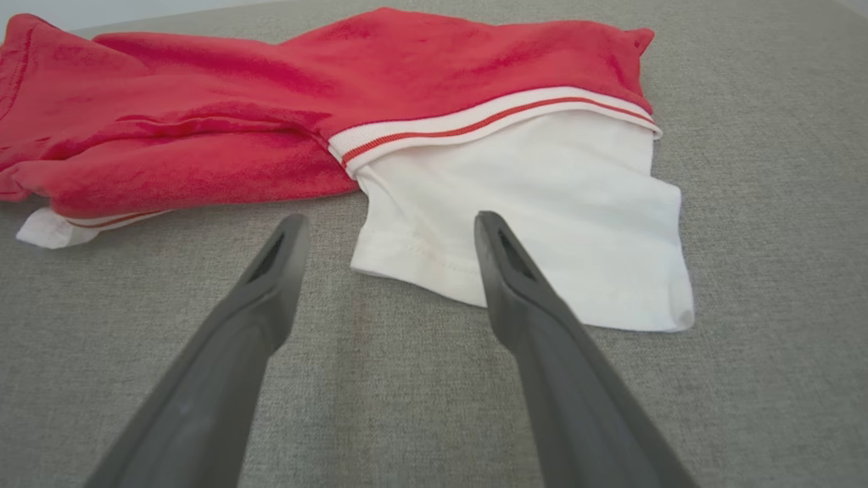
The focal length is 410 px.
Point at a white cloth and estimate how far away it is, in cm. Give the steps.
Pixel: (554, 171)
Endpoints: (368, 211), (678, 223)
Apparent size = sqrt((678 - 368)^2 + (223 - 211)^2) = 310 px
Physical size ≈ 12.7 cm
Distance = focal length * physical size / apparent size = 410 * 12.7 / 310 = 16.8 cm
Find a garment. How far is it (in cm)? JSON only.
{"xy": [139, 126], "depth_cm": 20.1}
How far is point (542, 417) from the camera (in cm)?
7.0
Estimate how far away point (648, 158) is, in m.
0.19
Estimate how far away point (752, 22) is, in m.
0.29
